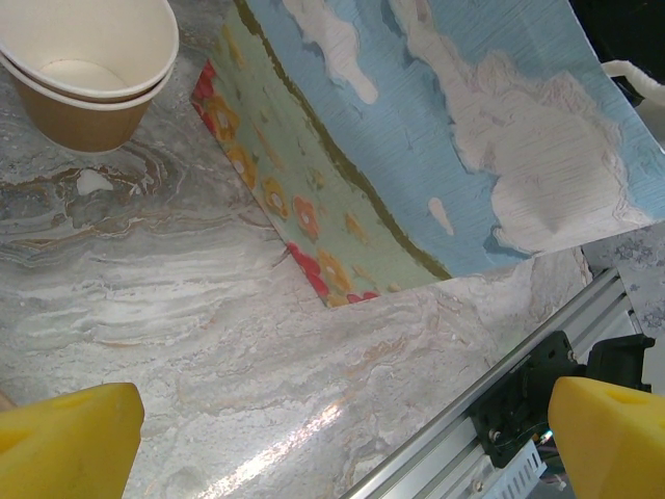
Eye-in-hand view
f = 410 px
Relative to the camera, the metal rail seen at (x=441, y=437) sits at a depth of 39.2 centimeters.
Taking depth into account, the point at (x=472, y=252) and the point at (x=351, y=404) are 20.1 centimeters apart.
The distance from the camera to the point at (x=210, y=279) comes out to 30.9 centimeters.
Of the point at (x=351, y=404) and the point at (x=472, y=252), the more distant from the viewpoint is the point at (x=351, y=404).
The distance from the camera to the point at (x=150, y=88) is 21.7 centimeters.
